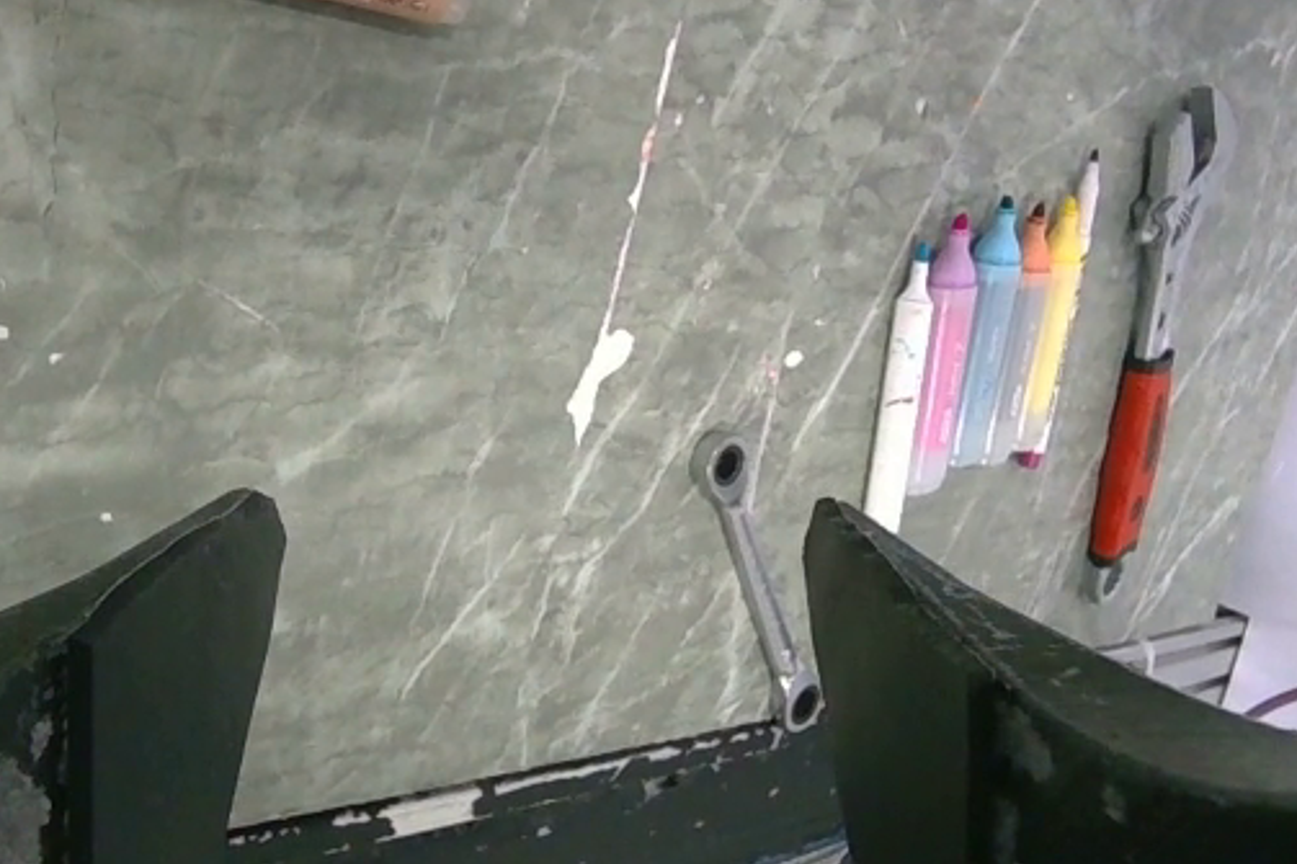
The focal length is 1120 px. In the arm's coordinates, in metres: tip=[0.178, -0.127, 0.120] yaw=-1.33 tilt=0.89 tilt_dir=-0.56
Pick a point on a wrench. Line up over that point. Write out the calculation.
Wrench: at (723, 455)
Spot straight below the gripper: (196, 339)
Error right in the image: about 0.160 m
Error up in the image: about -0.066 m
Image right, in the arm's axes = (cos(yaw), sin(yaw)) = (cos(-1.33), sin(-1.33)) = (0.238, -0.971)
Image up, in the arm's axes = (-sin(yaw), cos(yaw)) = (0.971, 0.238)
Move = error right * image right + error up * image up = 0.160 * (0.238, -0.971) + (-0.066) * (0.971, 0.238) = (-0.026, -0.171) m
New position = tip + move = (0.178, -0.127) + (-0.026, -0.171) = (0.152, -0.298) m
Length of the move = sqrt((-0.026)^2 + (-0.171)^2) = 0.173 m
Lined up before the move (within 0.02 m)? 0.173 >= 0.02, so no
